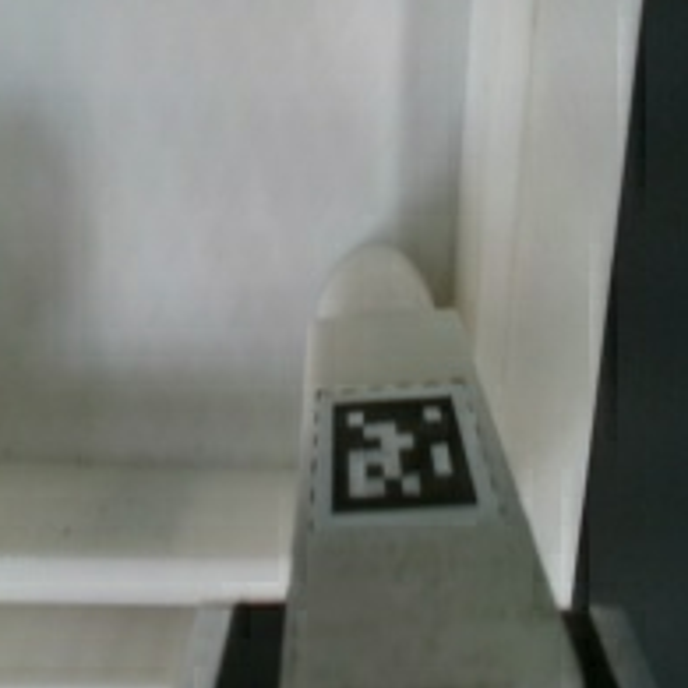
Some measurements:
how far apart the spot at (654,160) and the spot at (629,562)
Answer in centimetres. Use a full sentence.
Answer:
The real-world distance between the spot at (654,160) and the spot at (629,562) is approximately 6.8 centimetres.
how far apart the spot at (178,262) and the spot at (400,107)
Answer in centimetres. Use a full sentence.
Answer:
The real-world distance between the spot at (178,262) and the spot at (400,107) is approximately 5.9 centimetres.
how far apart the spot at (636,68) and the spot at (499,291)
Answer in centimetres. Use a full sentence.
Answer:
The real-world distance between the spot at (636,68) and the spot at (499,291) is approximately 5.5 centimetres.
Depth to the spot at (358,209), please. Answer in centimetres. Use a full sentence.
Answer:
In this image, the depth of the spot at (358,209) is roughly 13.9 centimetres.
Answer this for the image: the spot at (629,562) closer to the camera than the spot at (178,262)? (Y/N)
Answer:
N
